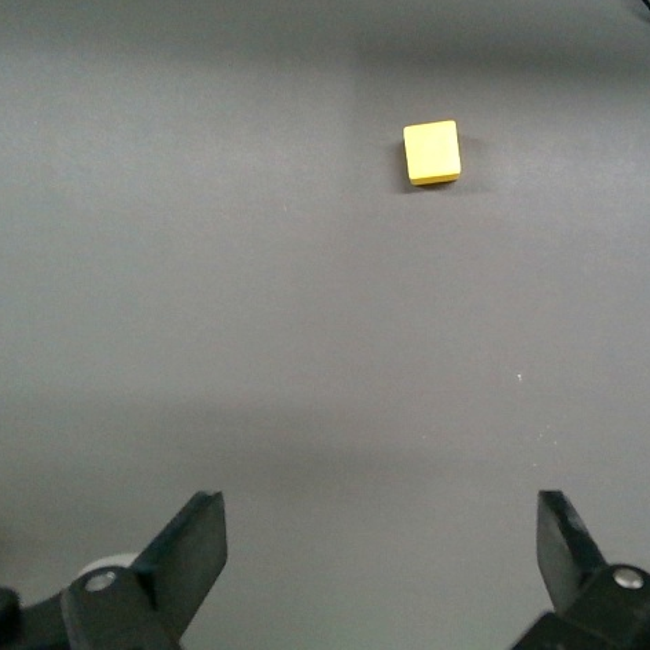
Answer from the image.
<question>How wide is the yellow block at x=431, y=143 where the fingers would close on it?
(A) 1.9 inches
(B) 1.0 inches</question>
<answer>(A) 1.9 inches</answer>
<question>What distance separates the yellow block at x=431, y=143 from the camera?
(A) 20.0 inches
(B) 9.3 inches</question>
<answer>(A) 20.0 inches</answer>
